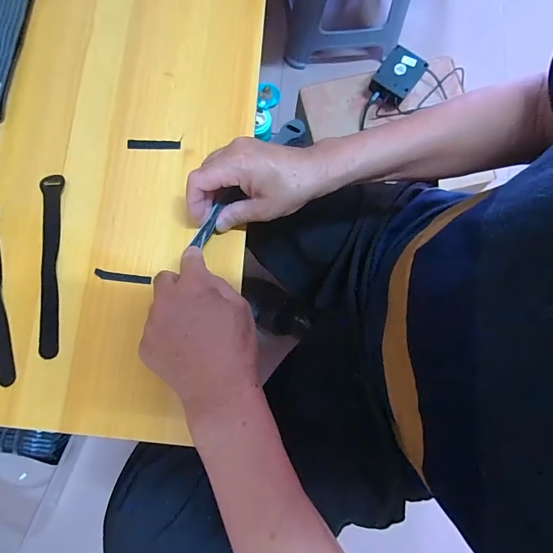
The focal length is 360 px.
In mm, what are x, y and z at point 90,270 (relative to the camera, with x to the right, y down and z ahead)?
(-200, -6, 366)

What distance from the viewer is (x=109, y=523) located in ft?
1.217

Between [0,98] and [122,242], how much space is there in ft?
0.758

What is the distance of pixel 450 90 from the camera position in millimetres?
709

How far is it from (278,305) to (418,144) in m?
0.563

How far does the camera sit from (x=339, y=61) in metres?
0.971

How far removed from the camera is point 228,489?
0.241 metres

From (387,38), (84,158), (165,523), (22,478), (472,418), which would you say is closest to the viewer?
(472,418)

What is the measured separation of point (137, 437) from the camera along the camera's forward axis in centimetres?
34.5

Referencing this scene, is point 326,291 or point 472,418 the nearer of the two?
point 472,418

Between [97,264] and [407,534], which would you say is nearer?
[97,264]

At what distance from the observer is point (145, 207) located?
0.380m

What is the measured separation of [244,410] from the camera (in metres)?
0.251

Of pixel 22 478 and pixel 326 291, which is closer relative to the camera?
pixel 326 291

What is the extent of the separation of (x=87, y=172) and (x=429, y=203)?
0.414m

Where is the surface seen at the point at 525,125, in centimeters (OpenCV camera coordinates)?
(22.0, -13.6, 32.9)

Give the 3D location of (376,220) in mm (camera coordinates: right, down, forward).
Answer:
(124, -72, 460)

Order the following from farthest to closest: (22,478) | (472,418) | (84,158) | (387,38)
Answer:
(387,38) > (22,478) > (84,158) > (472,418)

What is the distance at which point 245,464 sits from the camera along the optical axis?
0.789 feet

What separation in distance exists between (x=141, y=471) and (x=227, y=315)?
0.249 meters

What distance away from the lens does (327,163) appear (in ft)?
1.084

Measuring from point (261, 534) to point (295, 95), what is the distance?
3.472 feet

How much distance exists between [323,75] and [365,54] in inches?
4.69
